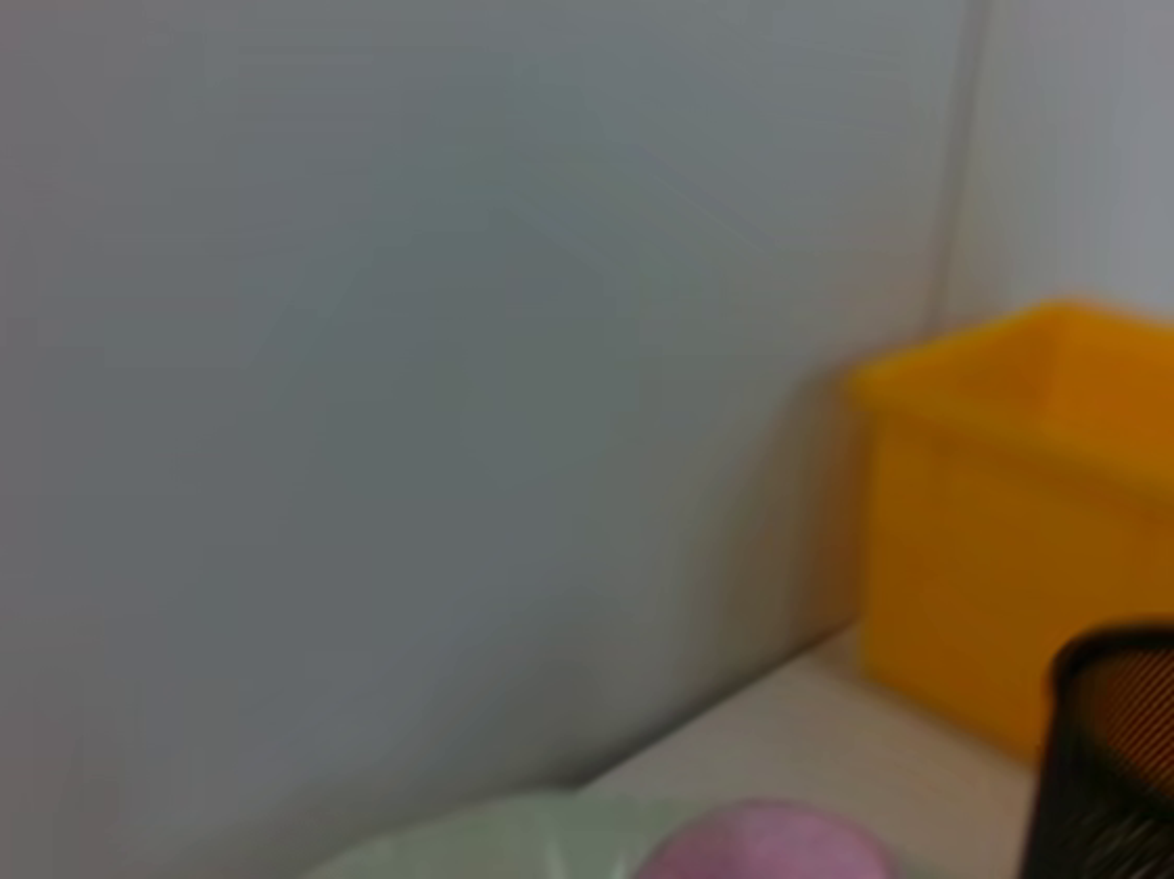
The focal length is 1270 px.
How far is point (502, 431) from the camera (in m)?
0.335
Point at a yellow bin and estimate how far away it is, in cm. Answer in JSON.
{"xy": [1022, 431], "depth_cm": 37.9}
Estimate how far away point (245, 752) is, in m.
0.312
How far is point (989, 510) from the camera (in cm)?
39.8
